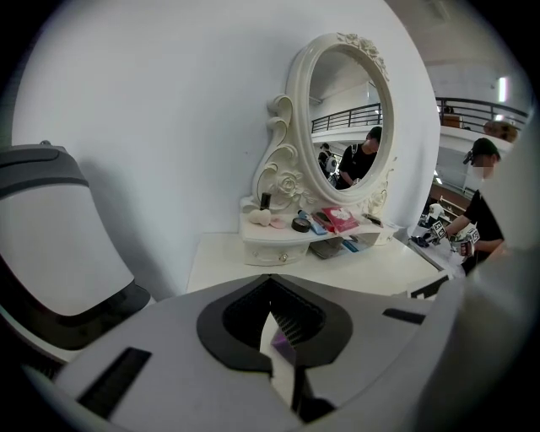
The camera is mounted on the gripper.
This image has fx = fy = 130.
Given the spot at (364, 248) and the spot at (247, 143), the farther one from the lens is the spot at (364, 248).
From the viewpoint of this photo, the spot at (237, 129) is thirty centimetres away.
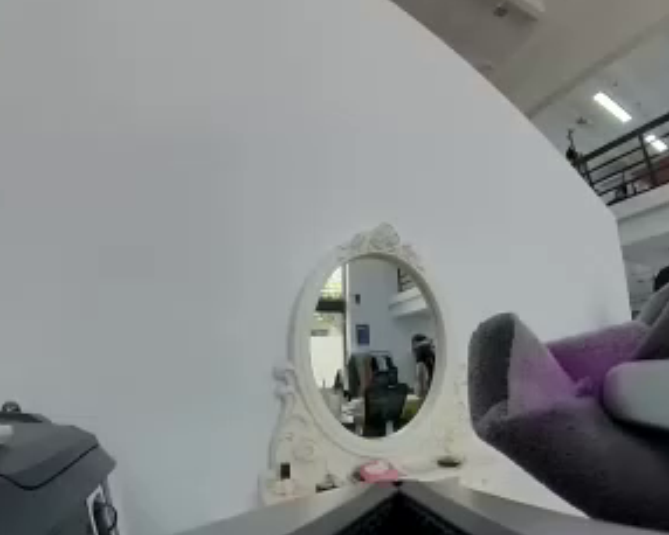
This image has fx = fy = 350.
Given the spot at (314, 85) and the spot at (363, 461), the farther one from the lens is the spot at (314, 85).
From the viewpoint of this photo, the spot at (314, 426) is eighty-nine centimetres away.
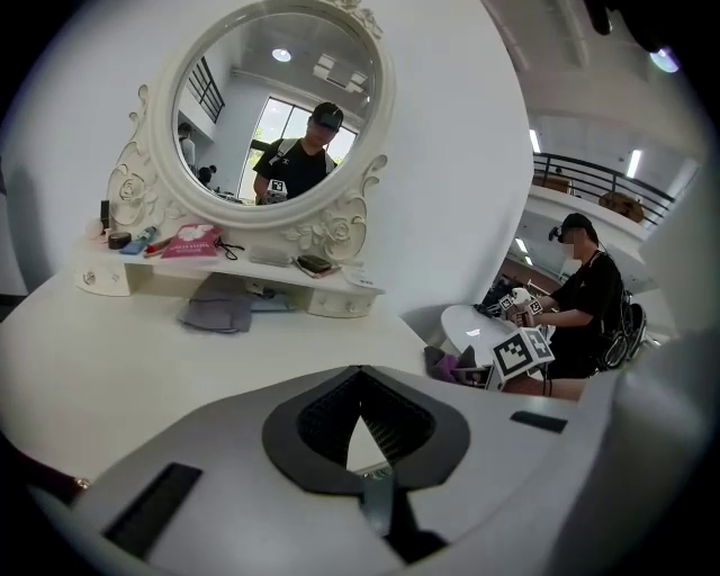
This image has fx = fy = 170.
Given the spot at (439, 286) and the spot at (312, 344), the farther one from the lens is the spot at (439, 286).
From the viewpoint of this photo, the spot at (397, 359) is thirty-five centimetres away.
